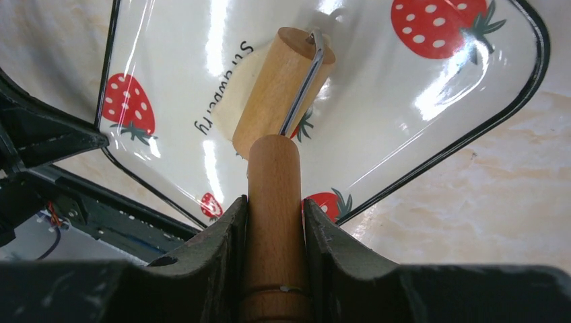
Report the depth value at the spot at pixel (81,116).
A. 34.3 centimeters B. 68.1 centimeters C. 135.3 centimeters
A
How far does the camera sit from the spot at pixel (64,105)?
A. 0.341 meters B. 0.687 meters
A
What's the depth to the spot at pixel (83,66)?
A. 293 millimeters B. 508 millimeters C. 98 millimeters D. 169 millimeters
A
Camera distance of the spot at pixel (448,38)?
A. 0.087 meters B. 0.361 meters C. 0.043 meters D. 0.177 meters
D
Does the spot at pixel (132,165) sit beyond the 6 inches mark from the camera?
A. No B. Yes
B
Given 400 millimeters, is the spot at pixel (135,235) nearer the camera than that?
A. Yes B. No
B
